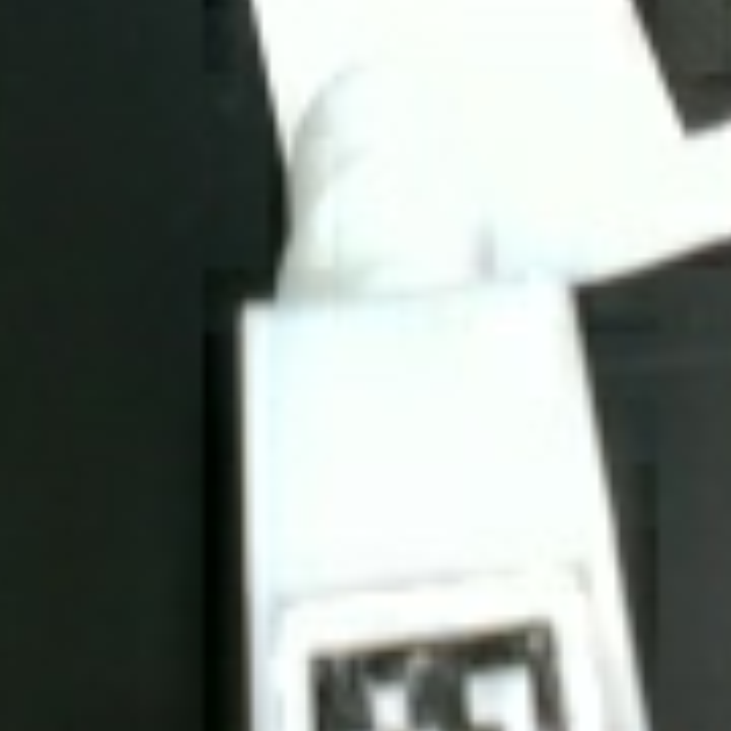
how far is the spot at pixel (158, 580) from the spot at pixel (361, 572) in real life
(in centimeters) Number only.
4.4
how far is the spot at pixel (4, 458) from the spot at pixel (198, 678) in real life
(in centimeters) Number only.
3.0
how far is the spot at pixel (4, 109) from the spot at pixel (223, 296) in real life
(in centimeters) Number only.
3.8
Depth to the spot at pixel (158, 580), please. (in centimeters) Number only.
14.1
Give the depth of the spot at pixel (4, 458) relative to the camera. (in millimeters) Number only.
148
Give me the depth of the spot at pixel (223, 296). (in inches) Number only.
6.2
